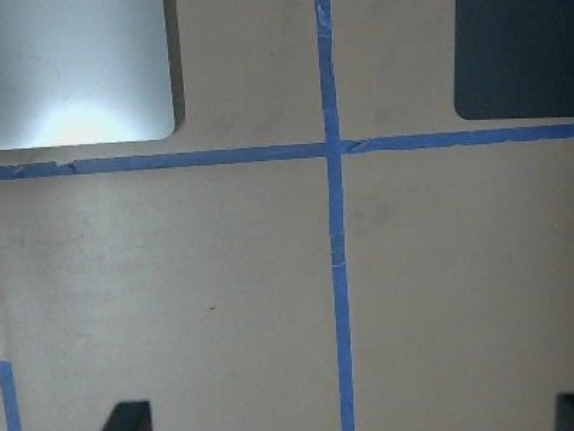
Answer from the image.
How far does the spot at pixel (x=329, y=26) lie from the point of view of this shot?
17.1 in
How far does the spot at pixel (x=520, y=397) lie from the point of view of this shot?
19.8 in
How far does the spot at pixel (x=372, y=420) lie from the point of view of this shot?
19.9 in
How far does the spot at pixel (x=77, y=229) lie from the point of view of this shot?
18.4 in
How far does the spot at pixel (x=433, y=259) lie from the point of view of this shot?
18.7 in
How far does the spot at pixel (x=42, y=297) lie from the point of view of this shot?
18.9 in
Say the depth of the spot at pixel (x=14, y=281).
18.7 in
